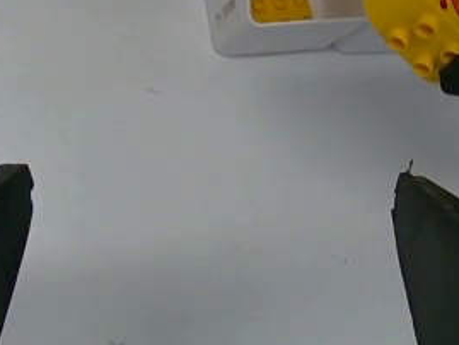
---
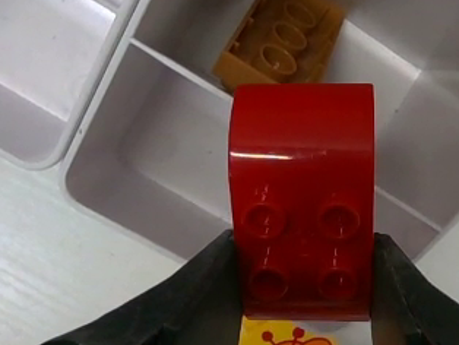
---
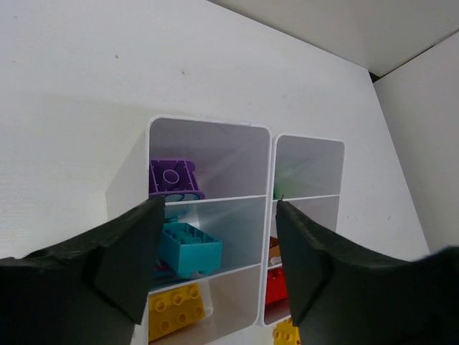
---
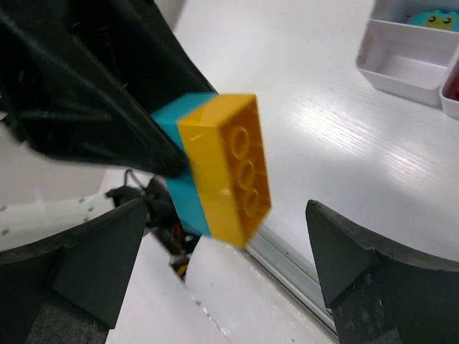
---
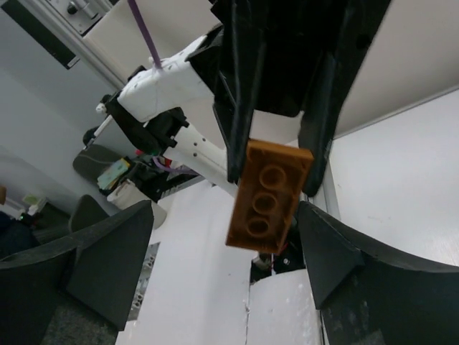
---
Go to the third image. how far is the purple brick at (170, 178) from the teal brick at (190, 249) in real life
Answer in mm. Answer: The distance is about 65 mm.
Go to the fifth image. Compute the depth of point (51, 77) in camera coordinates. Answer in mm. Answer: Point (51, 77) sits about 2400 mm away.
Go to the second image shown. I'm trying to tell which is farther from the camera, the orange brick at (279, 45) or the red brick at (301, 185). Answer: The orange brick, it's more distant.
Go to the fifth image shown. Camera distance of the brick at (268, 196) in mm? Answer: That's 145 mm.
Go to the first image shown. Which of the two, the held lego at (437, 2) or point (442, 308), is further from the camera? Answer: The held lego at (437, 2).
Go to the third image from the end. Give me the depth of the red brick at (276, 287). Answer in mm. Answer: Depth: 264 mm.
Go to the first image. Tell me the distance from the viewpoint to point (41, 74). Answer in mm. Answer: Roughly 420 mm.
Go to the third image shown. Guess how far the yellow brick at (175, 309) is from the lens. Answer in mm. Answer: It's 241 mm away.
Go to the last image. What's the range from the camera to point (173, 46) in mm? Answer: That's 665 mm.
